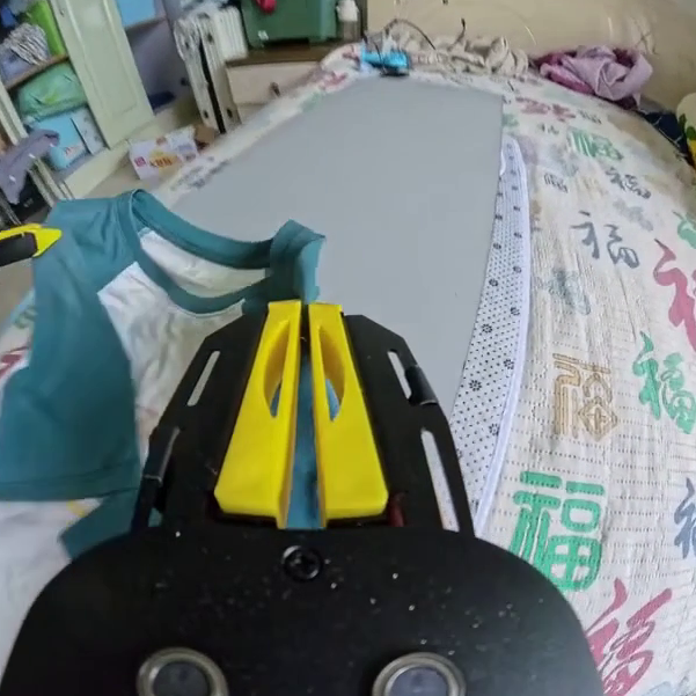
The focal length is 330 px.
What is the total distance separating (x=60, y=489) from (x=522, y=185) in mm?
662

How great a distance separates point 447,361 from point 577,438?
0.430 ft

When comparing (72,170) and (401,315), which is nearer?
(401,315)

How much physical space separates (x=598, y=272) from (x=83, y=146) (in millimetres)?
2298

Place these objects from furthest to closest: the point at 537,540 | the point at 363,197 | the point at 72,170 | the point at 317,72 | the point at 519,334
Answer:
the point at 72,170
the point at 317,72
the point at 363,197
the point at 519,334
the point at 537,540

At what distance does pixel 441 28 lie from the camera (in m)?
0.87

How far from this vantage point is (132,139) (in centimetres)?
145.4

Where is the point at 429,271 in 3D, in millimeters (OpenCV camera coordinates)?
(84, -77, 327)

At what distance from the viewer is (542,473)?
22.4 cm

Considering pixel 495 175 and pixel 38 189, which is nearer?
pixel 495 175

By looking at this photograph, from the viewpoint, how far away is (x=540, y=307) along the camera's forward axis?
0.995 ft

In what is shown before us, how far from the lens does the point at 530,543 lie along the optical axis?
0.651 feet

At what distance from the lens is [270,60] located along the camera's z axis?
38.82 inches

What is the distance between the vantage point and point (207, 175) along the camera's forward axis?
0.47 meters

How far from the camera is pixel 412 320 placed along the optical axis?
29.6 centimetres

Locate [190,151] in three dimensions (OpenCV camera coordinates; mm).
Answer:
(-757, -956, 1290)

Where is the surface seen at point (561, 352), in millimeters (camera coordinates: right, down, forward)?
(200, 9, 276)

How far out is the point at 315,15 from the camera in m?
0.92

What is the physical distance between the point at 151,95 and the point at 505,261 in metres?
2.56

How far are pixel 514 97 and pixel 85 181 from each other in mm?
2048

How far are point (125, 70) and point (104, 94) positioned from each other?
209 millimetres

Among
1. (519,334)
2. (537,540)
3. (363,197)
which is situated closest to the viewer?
(537,540)

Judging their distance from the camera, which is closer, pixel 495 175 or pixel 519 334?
pixel 519 334
